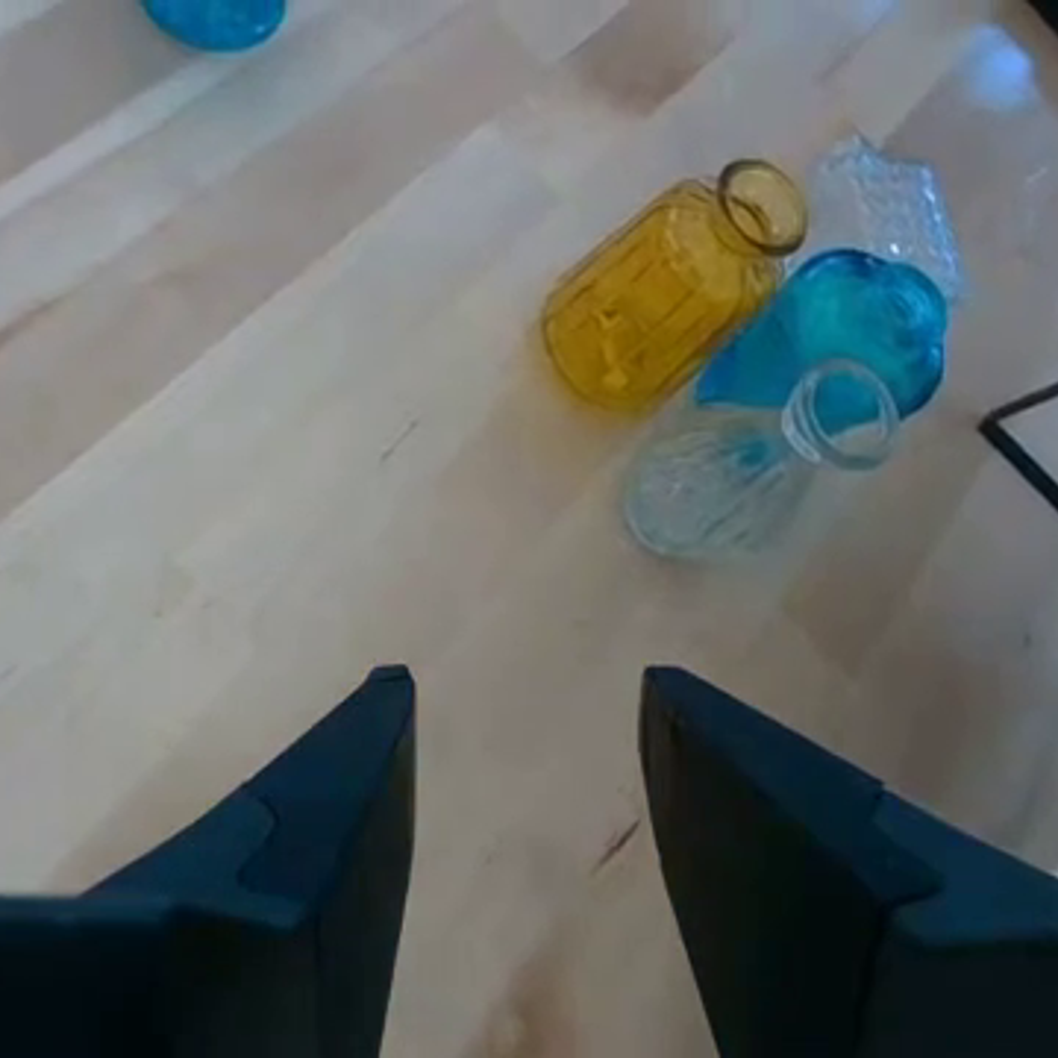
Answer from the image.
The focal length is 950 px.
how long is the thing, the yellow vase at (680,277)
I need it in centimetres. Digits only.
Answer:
11.1
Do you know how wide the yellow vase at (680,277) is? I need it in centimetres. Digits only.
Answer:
5.4
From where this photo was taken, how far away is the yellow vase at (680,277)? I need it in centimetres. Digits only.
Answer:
32.7
